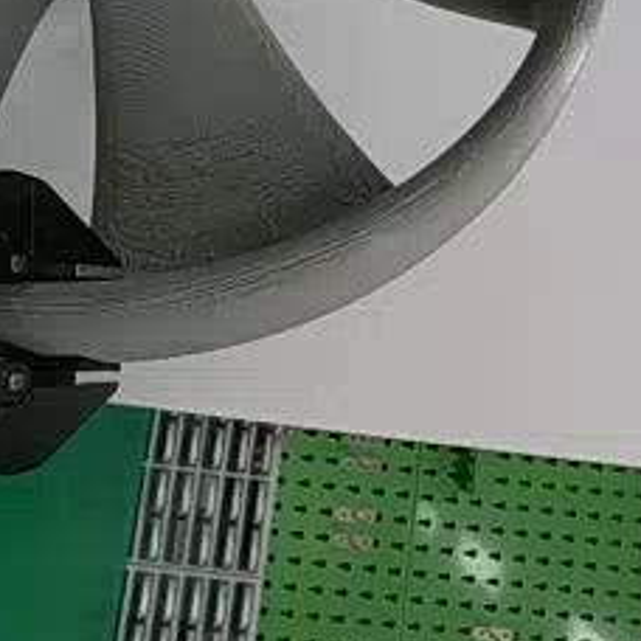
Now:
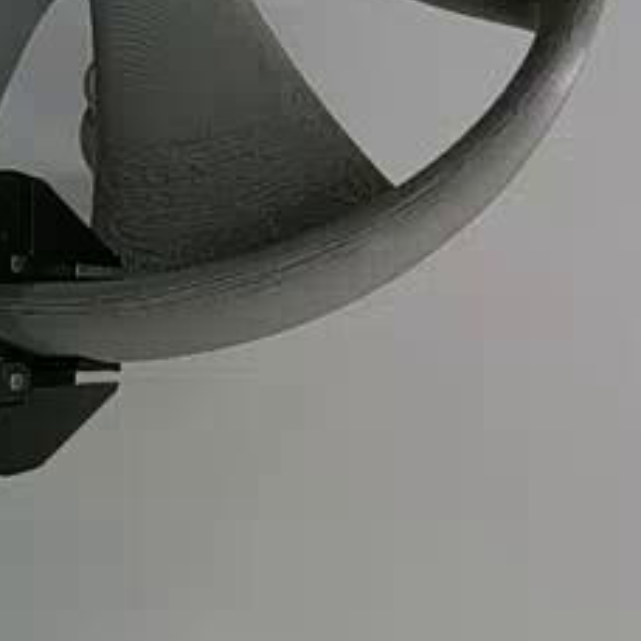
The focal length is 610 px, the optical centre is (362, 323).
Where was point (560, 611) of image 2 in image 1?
[551, 334]
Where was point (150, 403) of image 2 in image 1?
hidden
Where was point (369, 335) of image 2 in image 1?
[389, 89]
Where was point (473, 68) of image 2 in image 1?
out of view
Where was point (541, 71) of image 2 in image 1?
on the gripper
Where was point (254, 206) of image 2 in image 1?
moved
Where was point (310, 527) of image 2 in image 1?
hidden
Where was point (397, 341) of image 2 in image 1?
[414, 96]
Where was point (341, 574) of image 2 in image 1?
hidden
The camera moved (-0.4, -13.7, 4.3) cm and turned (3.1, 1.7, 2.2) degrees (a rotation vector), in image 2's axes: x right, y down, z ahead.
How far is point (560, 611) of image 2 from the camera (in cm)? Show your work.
Same point in image 1: (551, 334)
Lens distortion: small
With the camera's turn undone = (551, 334) rotated by (-3.1, -1.7, -2.2) degrees = (533, 360)
Parallax in y = 360 - 611 = -251 px
Pixels from centre = 360 - 323 = 37 px
Depth = (focal length * move down - pixels from centre * move ahead) / parallax = (610 * (-13.7) - 37 * 4.3) / (-251) = (-8357 - 159.1) / (-251) = -8516.1 / (-251) = 33.9 cm
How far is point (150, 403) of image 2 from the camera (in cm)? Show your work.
Same point in image 1: hidden, so can't triangulate
Estimated depth ~ 33.5 cm
